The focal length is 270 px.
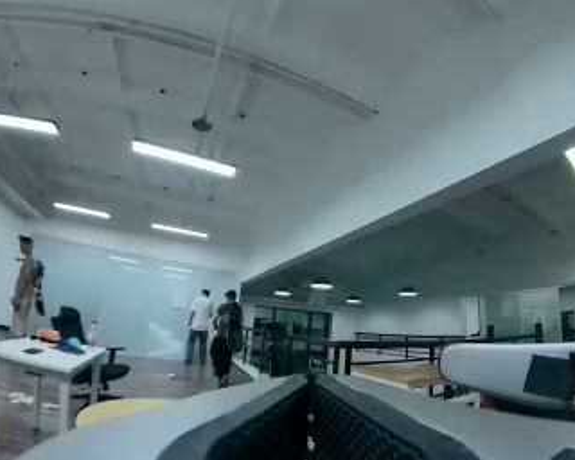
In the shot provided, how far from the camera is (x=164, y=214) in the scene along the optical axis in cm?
651.5

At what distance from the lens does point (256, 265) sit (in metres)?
5.965

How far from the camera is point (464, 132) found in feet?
5.486

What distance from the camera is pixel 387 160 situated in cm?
247.6

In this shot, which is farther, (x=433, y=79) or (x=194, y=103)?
(x=194, y=103)

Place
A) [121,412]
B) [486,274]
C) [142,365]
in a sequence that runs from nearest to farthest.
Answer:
1. [121,412]
2. [142,365]
3. [486,274]

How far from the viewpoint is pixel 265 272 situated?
17.400 ft

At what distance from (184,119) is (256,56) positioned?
169.0 cm

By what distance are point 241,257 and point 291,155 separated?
3.549 meters

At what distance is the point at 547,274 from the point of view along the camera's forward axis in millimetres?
5207

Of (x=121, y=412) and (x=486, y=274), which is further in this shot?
(x=486, y=274)

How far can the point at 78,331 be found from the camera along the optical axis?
8.475 feet

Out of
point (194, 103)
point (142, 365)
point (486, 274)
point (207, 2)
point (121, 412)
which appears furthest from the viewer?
point (486, 274)

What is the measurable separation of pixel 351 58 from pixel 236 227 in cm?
540.0

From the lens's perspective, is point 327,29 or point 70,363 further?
point 327,29

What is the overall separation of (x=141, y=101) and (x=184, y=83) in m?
0.781

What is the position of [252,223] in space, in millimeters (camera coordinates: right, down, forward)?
(-894, -163, 6919)

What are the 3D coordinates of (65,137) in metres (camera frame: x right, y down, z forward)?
(-3.935, -1.663, 4.037)

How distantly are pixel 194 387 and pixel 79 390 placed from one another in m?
1.805

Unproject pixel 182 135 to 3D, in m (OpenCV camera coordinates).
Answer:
(-1.607, -1.441, 3.953)

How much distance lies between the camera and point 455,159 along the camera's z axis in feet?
5.642

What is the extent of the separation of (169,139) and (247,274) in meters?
3.595

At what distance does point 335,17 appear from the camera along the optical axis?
195.6 cm
